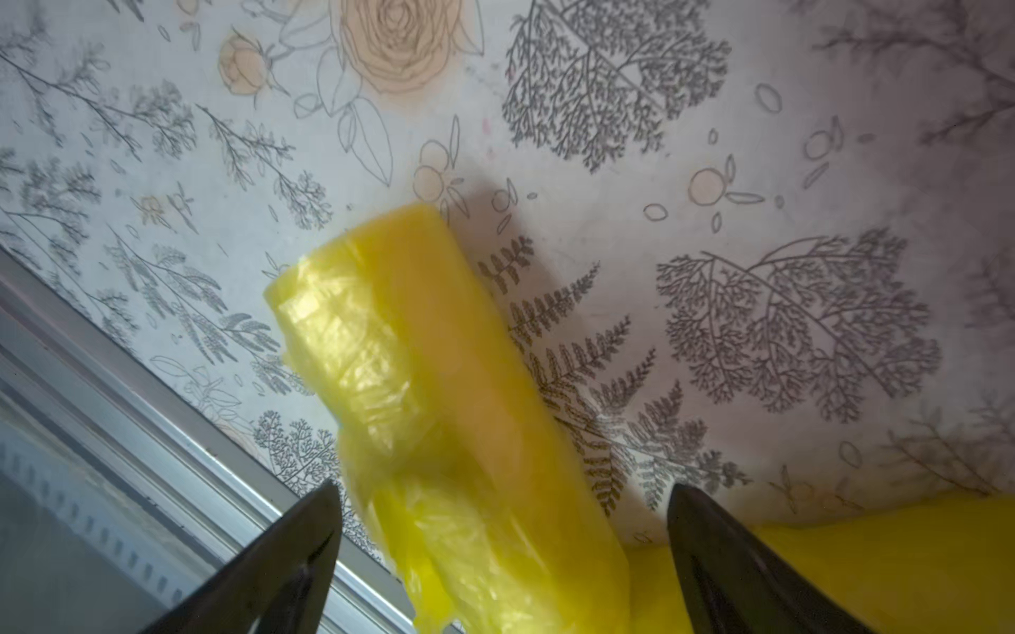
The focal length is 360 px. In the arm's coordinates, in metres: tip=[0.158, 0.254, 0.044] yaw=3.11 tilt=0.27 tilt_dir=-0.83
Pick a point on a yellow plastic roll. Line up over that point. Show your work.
Yellow plastic roll: at (477, 507)
Going straight down, the gripper lands at: (502, 513)
Error right in the picture ≈ -0.005 m
Error up in the picture ≈ 0.008 m
Picture right, in the arm's axes = (cos(yaw), sin(yaw)) = (cos(3.11), sin(3.11)) = (-1.000, 0.032)
Picture up, in the arm's axes = (-sin(yaw), cos(yaw)) = (-0.032, -1.000)
Move = error right × picture right + error up × picture up = -0.005 × (-1.000, 0.032) + 0.008 × (-0.032, -1.000) = (0.005, -0.008) m
Goal = tip + move = (0.158, 0.254) + (0.005, -0.008) = (0.163, 0.246) m
Distance to move = √(0.005² + (-0.008)²) = 0.009 m
Already lined up (within 0.02 m)? 0.009 < 0.02, so yes
